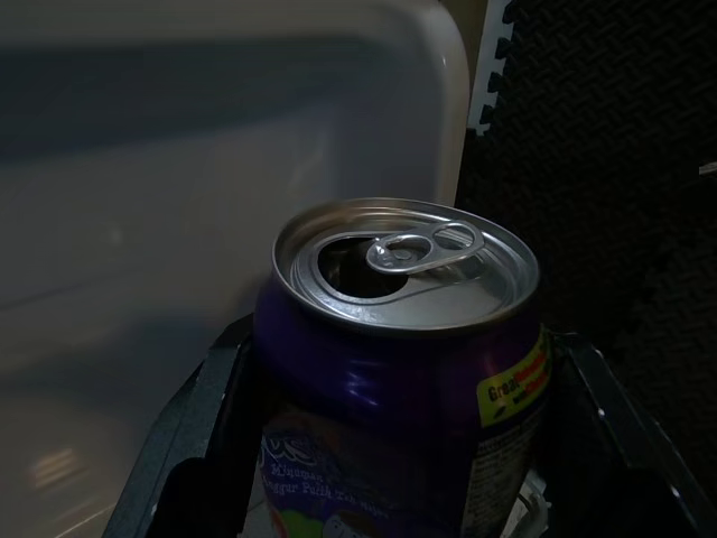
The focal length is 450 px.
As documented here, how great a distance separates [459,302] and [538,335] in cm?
1.5

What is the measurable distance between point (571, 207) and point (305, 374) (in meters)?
0.778

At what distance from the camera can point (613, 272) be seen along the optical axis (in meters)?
0.739

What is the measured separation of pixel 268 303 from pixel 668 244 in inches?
31.00

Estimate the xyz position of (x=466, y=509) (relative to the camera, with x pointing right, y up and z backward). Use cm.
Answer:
(1.7, -3.8, -7.3)

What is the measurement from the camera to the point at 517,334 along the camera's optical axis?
7.7 cm

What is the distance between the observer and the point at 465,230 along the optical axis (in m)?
0.092

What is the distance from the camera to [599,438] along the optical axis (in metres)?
0.068

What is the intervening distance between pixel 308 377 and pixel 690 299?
80.2 centimetres

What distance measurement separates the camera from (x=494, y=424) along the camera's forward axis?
7.2cm

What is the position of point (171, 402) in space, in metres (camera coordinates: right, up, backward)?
(-0.030, -0.020, -0.072)

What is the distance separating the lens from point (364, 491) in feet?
0.248

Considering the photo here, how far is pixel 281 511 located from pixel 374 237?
0.060 meters

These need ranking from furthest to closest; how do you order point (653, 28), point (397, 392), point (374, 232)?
point (653, 28) > point (374, 232) > point (397, 392)

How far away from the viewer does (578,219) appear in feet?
2.456

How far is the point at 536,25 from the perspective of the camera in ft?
2.293

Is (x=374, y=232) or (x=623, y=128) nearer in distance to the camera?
(x=374, y=232)

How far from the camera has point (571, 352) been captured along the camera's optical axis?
76mm

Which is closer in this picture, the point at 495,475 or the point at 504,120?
the point at 495,475

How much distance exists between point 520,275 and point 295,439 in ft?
0.167

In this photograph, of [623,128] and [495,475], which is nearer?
[495,475]

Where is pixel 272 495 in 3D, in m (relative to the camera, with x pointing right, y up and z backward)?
(-0.019, -0.047, -0.098)

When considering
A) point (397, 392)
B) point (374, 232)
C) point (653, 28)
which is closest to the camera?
point (397, 392)
